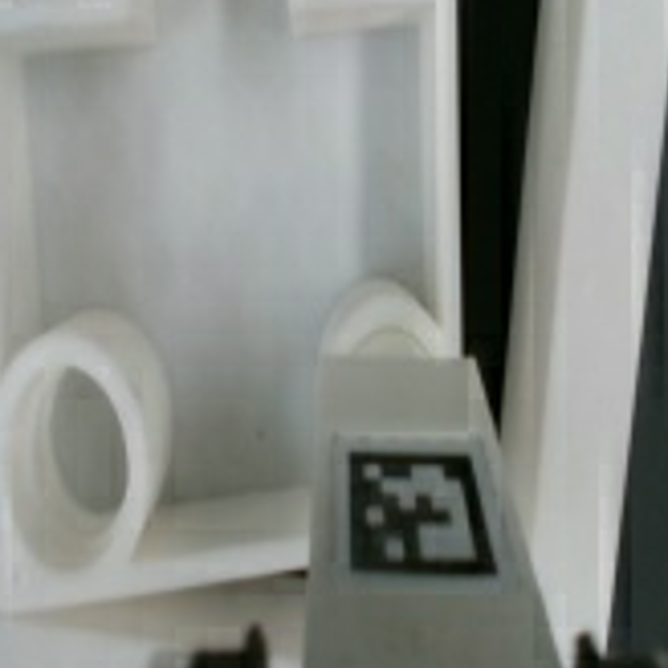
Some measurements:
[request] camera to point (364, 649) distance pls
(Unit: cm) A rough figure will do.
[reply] 7 cm
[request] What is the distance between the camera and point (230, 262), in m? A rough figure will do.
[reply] 0.16 m
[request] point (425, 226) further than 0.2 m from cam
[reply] No
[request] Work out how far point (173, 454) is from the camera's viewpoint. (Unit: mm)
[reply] 163 mm
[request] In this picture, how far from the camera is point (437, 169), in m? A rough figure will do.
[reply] 0.14 m
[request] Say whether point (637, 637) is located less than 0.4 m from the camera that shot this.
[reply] Yes
